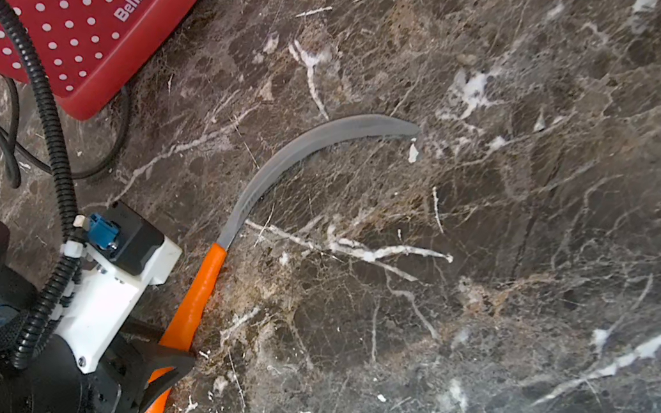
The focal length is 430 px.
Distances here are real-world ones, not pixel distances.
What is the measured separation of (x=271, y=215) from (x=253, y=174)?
36 mm

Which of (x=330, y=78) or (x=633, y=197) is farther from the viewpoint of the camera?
(x=330, y=78)

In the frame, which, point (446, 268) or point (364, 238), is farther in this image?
point (364, 238)

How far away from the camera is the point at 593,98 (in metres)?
0.256

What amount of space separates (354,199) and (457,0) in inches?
5.16

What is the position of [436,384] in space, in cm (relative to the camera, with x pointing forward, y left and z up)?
(26.0, -6.3, -10.2)

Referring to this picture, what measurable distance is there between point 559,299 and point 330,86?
0.194m

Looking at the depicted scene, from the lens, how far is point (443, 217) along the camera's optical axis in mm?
276

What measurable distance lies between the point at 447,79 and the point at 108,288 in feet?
0.792

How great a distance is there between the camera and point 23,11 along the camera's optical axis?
0.311m

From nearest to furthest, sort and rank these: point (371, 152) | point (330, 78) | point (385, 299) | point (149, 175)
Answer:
point (385, 299), point (371, 152), point (330, 78), point (149, 175)

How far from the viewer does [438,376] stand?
10.26 inches

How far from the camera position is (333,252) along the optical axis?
0.300 m

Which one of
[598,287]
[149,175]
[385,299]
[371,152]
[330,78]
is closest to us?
[598,287]

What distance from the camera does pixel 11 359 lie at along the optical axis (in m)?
0.206

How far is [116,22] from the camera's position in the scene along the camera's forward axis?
356 mm

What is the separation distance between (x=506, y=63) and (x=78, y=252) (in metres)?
0.266

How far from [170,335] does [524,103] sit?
290 mm

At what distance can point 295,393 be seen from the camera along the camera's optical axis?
0.294 m

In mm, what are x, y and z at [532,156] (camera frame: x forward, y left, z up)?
(263, -112, 24)

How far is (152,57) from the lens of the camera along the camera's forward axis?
408 mm

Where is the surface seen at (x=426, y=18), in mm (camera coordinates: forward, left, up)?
(303, -59, 112)
